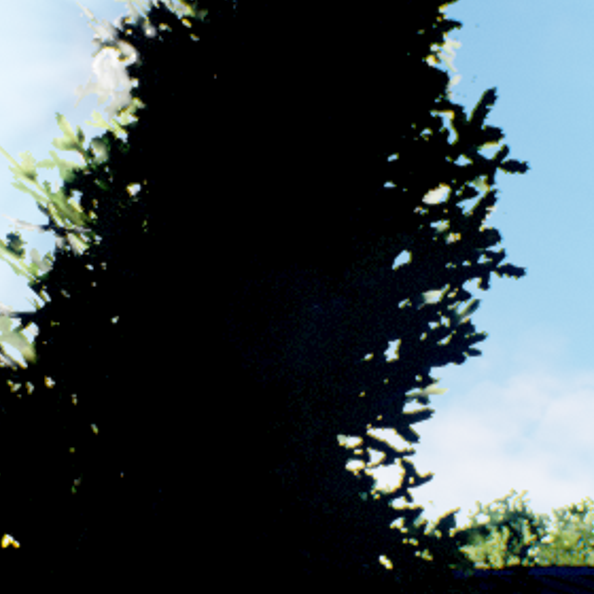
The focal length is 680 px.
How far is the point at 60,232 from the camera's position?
249 inches

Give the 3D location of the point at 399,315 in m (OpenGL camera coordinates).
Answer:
(0.93, -0.16, -6.75)

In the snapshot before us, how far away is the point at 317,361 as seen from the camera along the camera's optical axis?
580 cm

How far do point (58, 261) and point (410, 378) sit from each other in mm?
3656

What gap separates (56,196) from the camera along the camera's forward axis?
6207mm

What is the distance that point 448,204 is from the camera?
714cm

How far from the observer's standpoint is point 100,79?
29.0 ft

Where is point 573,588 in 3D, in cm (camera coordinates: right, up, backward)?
(624, -673, -1726)

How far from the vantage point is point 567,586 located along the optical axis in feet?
56.7

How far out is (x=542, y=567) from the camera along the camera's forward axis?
1685cm

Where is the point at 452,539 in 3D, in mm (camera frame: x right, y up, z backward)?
(1254, -2032, -6078)

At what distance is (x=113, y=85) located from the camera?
28.5 feet

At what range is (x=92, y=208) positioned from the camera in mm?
6386
